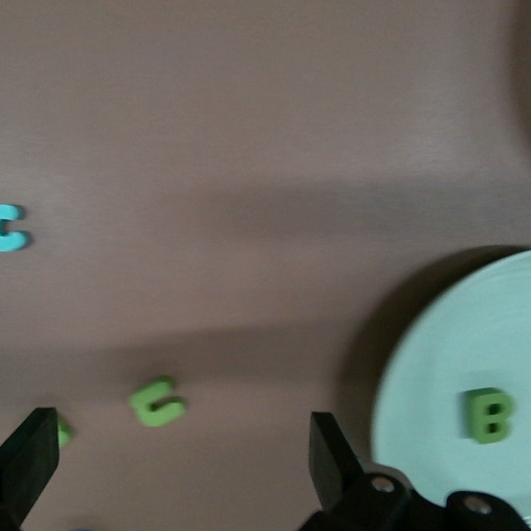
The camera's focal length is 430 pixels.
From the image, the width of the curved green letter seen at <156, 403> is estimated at 2.3 centimetres.
